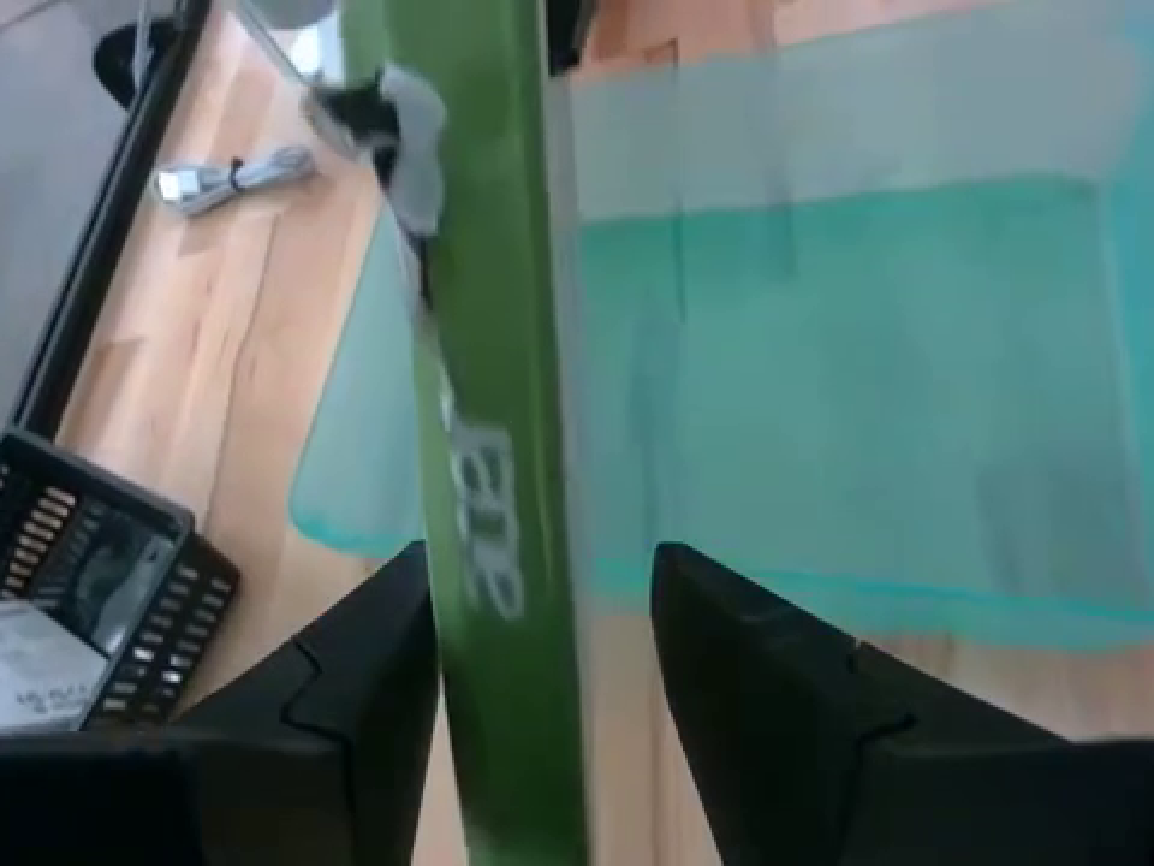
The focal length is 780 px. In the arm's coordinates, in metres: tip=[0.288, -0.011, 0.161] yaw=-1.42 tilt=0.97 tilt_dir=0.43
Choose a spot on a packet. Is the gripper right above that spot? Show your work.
Packet: at (484, 362)
Going straight down, the gripper lands at: (710, 767)
Error right in the picture ≈ 0.010 m (measured in the arm's xy plane; from this camera angle, the point appears left of the landing spot)
Error up in the picture ≈ -0.002 m
Picture right, in the arm's axes = (cos(yaw), sin(yaw)) = (cos(-1.42), sin(-1.42)) = (0.150, -0.989)
Picture up, in the arm's axes = (-sin(yaw), cos(yaw)) = (0.989, 0.150)
Move = error right · picture right + error up · picture up = 0.010 · (0.150, -0.989) + (-0.002) · (0.989, 0.150) = (0.000, -0.010) m
New position = tip + move = (0.288, -0.011) + (0.000, -0.010) = (0.288, -0.021) m
Length of the move = √(0.000² + (-0.010)²) = 0.010 m
Lined up (within 0.02 m)? 0.010 < 0.02, so yes
